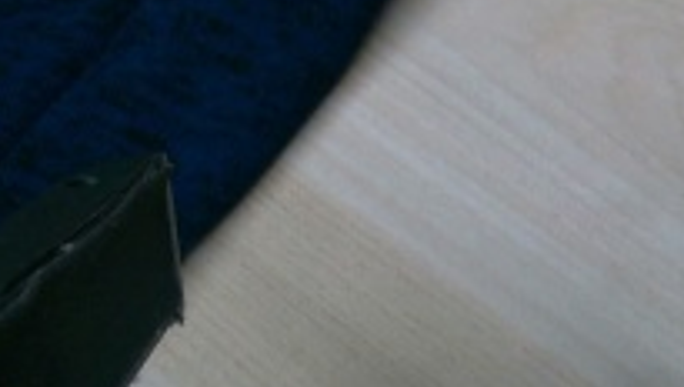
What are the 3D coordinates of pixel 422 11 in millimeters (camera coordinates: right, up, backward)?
(19, 43, -167)

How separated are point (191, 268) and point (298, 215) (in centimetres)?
2.3

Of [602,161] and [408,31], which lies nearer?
[602,161]

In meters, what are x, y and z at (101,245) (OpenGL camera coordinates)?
(-0.022, -0.005, -0.075)

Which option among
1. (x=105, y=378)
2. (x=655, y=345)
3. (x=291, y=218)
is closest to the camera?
(x=105, y=378)

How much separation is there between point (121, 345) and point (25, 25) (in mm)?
123

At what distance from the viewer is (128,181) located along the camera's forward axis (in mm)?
81

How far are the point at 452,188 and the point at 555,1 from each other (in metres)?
0.054

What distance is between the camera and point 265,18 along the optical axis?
0.542 ft

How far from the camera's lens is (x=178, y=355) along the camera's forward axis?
14.4cm

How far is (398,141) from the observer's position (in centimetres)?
15.4

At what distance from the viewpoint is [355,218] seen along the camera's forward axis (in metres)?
0.149

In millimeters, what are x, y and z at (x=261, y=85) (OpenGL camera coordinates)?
(-16, 23, -158)

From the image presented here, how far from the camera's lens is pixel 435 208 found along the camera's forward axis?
5.78 inches

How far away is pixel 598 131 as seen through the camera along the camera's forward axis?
0.483 ft

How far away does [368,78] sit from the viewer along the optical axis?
0.530 feet

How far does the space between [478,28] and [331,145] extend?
1.71 inches

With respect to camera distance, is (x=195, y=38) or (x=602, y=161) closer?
(x=602, y=161)

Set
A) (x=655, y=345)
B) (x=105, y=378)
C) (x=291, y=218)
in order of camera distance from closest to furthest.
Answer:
1. (x=105, y=378)
2. (x=655, y=345)
3. (x=291, y=218)

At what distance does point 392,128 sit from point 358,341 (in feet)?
0.148

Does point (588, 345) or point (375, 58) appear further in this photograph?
point (375, 58)

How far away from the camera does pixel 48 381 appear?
6.9 centimetres
